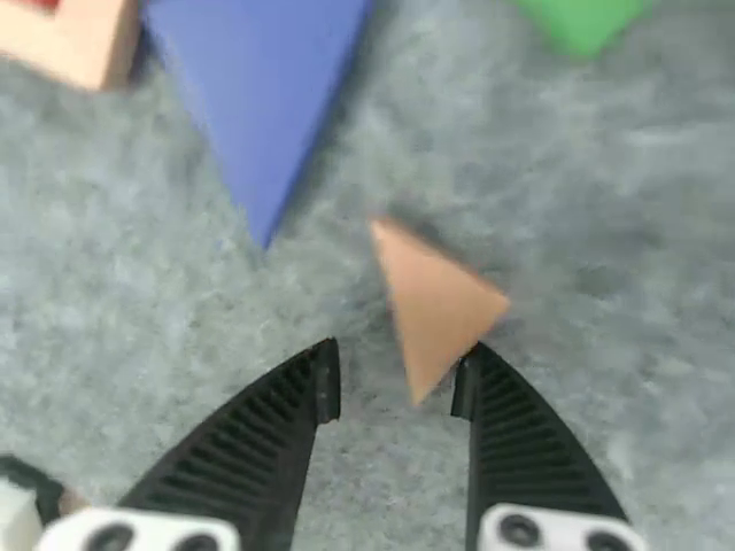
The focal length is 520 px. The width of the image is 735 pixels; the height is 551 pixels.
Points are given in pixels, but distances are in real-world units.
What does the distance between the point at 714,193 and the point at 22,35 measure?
14.0 centimetres

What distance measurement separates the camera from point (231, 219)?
0.372 feet

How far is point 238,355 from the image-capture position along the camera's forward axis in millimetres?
128

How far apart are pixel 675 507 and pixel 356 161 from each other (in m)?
0.136

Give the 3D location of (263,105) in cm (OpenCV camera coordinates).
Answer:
(-1.9, -3.2, 10.1)

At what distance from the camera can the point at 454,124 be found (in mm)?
105

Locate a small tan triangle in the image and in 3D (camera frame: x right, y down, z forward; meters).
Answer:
(438,303), at (0.017, 0.008, 0.116)

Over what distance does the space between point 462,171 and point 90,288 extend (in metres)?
0.088

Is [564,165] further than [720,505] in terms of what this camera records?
No

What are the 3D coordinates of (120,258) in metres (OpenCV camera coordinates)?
(-0.054, -0.002, 0.117)

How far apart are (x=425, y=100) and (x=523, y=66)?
0.064 feet

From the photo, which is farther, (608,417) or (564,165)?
(608,417)

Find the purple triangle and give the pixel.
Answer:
[261,79]

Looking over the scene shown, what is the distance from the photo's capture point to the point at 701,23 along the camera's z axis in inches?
3.88

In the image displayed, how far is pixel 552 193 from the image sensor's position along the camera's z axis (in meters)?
0.111

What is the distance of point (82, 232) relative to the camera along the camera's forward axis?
11.4cm

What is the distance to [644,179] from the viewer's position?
4.35 inches

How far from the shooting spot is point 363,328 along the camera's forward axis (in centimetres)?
12.5
